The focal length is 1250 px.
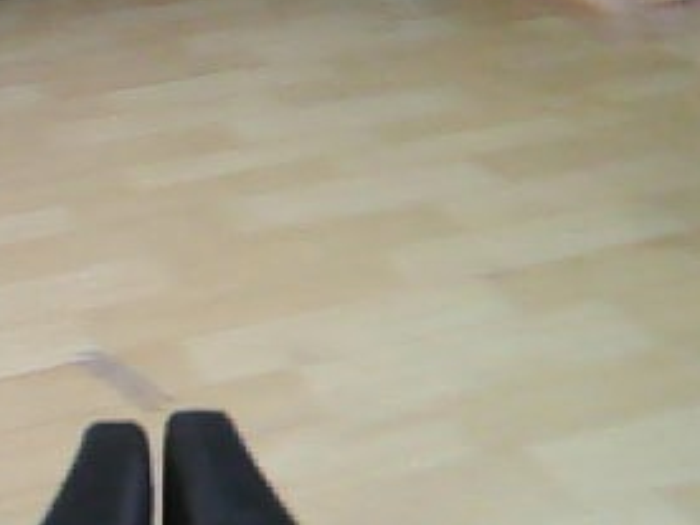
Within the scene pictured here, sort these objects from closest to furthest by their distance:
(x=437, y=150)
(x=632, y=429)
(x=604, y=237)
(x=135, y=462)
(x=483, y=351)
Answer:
(x=135, y=462) < (x=632, y=429) < (x=483, y=351) < (x=604, y=237) < (x=437, y=150)

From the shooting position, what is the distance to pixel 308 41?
9.307 feet

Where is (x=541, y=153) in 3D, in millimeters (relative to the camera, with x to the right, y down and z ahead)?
(341, -199, 2358)

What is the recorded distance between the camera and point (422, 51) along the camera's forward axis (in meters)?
2.791

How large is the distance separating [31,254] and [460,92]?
3.289ft

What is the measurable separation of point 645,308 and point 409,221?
1.321 ft

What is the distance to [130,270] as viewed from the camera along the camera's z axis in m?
1.965

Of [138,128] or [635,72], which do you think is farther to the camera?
[635,72]

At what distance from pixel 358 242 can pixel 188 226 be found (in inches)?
11.10

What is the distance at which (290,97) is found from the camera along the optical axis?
2572 millimetres

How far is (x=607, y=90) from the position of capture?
2.608 m

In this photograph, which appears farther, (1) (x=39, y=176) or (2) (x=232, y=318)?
(1) (x=39, y=176)

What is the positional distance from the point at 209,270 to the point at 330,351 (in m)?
0.283

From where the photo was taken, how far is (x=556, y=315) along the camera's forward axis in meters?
1.897

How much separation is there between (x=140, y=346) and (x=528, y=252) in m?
0.646

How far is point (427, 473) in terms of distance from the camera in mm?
1582

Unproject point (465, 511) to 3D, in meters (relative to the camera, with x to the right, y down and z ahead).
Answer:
(0.130, 0.288, 1.531)

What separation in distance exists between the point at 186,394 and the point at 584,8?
5.237ft

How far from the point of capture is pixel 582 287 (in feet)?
6.440

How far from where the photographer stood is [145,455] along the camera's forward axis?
0.109 meters

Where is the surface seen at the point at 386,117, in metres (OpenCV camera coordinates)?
(0.072, -0.282, 2.488)

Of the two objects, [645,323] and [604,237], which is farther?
[604,237]

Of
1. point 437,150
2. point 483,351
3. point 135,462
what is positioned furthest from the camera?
point 437,150
